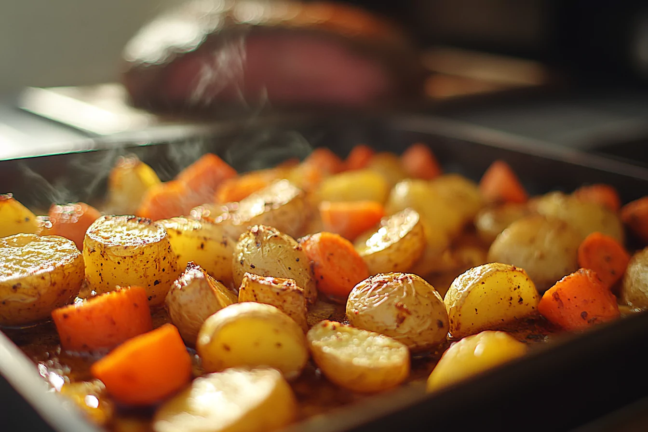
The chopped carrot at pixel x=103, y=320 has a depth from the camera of 39 centimetres.
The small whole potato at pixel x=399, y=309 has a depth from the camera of 39 centimetres.
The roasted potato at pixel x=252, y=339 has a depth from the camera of 36 centimetres.
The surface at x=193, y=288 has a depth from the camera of 39 centimetres.
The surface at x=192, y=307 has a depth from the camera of 39 centimetres.
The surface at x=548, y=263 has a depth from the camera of 49 centimetres.
